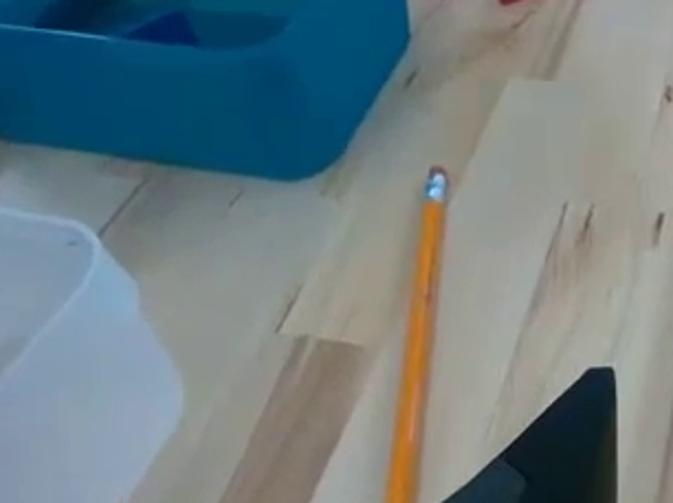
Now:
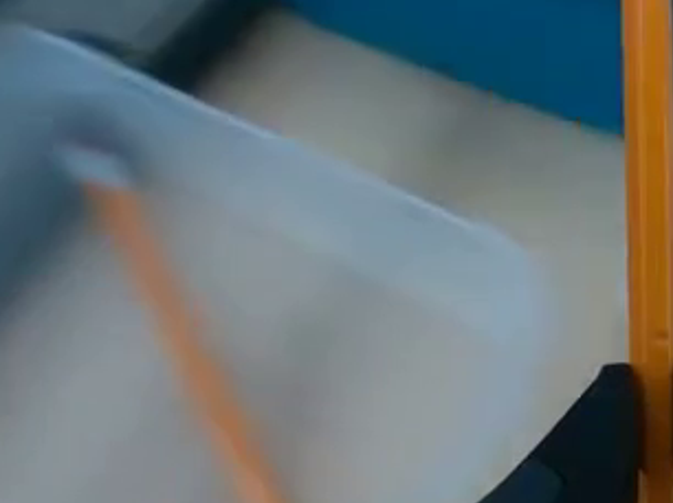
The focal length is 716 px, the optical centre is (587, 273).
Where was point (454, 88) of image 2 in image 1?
[144, 169]
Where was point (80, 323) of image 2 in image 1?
out of view
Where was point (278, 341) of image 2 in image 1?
out of view
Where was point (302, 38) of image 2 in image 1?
out of view
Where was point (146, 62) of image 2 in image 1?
out of view
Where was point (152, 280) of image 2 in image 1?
out of view
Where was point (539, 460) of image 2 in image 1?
on the gripper
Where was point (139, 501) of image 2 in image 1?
out of view
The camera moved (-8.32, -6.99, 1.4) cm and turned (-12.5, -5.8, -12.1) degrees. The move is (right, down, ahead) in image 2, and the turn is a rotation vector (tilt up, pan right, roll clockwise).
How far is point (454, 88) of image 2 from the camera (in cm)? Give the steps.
Same point in image 1: (144, 169)
Lens distortion: small
Corrected for the turn = (144, 169) rotated by (12.5, 5.8, 12.1) degrees = (260, -74)
Shift in x = 260 - 454 = -194 px
Pixels from centre = 260 - 587 = -327 px
Depth = (focal length * move right - pixels from centre * move ahead) / shift = (716 * (-8.32) - (-327) * 1.4) / (-194) = (-5957.12 - (-457.8)) / (-194) = -5499.32 / (-194) = 28.3 cm
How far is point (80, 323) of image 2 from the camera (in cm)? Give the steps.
Same point in image 1: out of view, so can't triangulate
Estimated depth ≈ 23.2 cm
